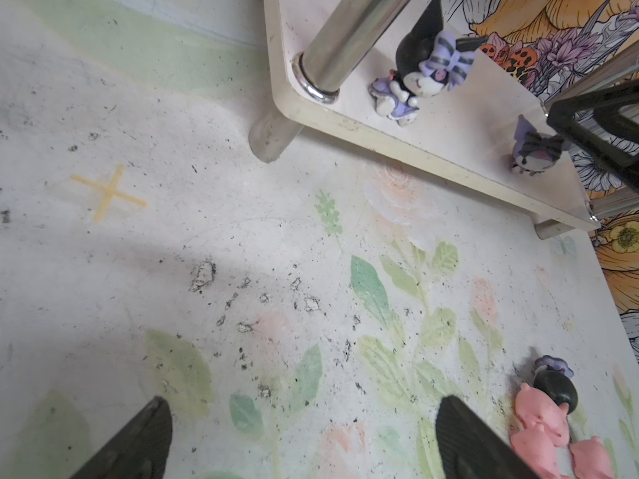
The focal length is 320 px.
Right now, the chrome leg at x=275, y=131 is 153 millimetres from the gripper tips.
The left-right offset of the yellow cross at x=107, y=188 with respect to the end effector is 96 millimetres left.
To point right at the pig at x=594, y=474, I need to shift 270 millimetres right and 231 millimetres down.
The yellow cross at x=107, y=188 sits 158 millimetres from the camera.
The along-axis distance from the fingertips to the pig at x=594, y=474 works out to 107 millimetres.
